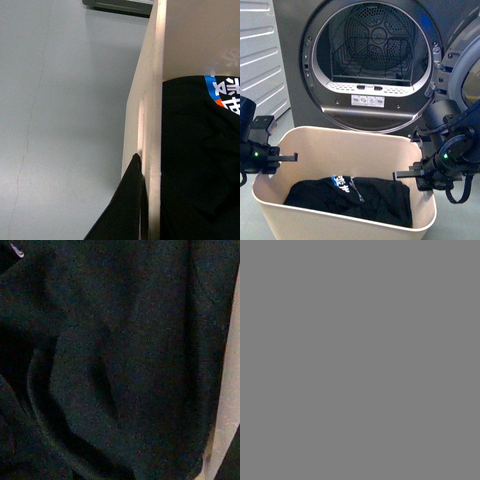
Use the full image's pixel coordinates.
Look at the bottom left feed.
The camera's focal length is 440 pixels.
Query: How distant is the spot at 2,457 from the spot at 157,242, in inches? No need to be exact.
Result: It's about 6 inches.
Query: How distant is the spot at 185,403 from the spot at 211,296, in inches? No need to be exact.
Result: It's about 2 inches.
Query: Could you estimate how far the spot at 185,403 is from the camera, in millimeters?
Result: 190 millimeters, roughly.
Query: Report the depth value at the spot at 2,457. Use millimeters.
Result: Approximately 259 millimeters.
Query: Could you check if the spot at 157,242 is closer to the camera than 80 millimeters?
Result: no
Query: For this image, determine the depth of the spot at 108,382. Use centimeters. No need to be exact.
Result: Roughly 20 centimeters from the viewpoint.
